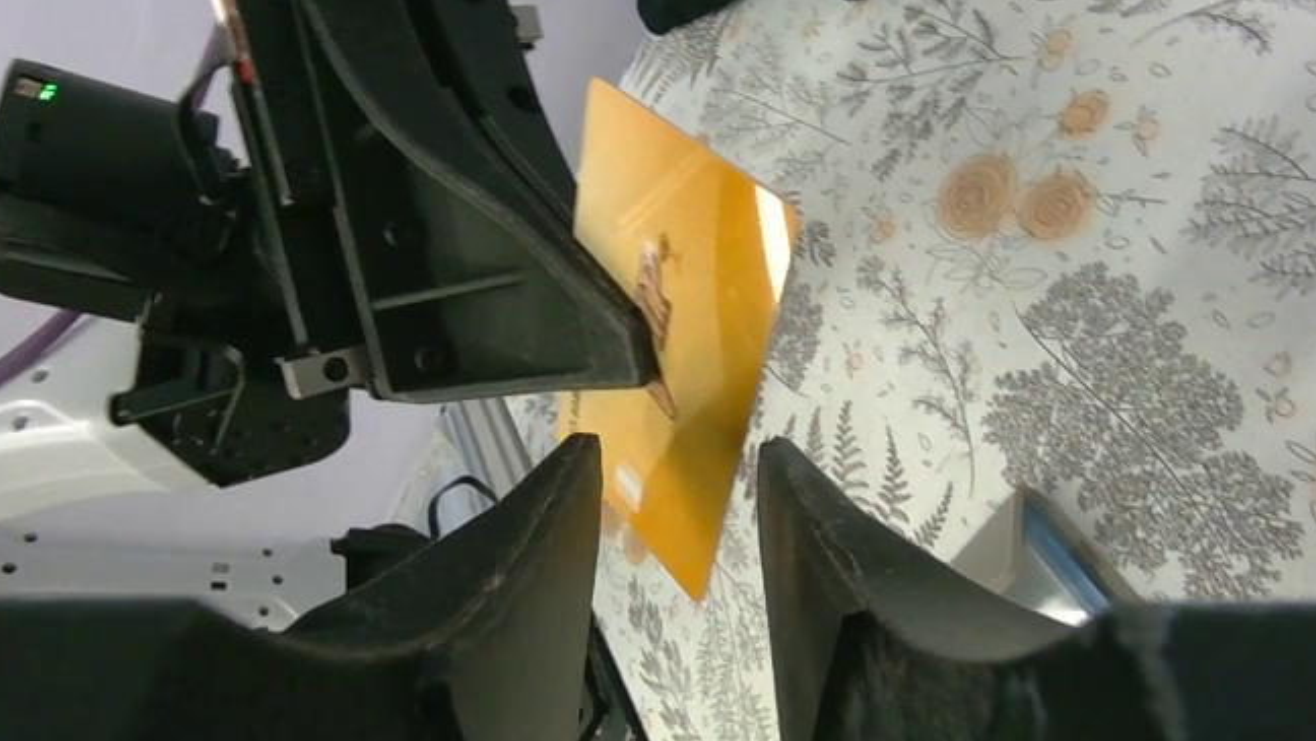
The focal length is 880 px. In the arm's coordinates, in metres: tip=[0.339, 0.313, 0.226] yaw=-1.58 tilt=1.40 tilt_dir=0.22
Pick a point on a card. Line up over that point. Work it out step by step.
Card: pixel (677, 315)
Where the gripper would land: (706, 458)
Error right in the picture ~ 0.008 m, ignoring height (the point only appears left of the landing spot because of the viewpoint)
Error up in the picture ~ 0.021 m
Picture right, in the arm's axes = (cos(yaw), sin(yaw)) = (cos(-1.58), sin(-1.58)) = (-0.009, -1.000)
Picture up, in the arm's axes = (-sin(yaw), cos(yaw)) = (1.000, -0.009)
Move = error right * picture right + error up * picture up = 0.008 * (-0.009, -1.000) + 0.021 * (1.000, -0.009) = (0.021, -0.008) m
Goal = tip + move = (0.339, 0.313) + (0.021, -0.008) = (0.360, 0.305) m
Distance to move = sqrt(0.021**2 + (-0.008)**2) = 0.022 m
Lined up before the move (within 0.02 m)? 0.022 >= 0.02, so no
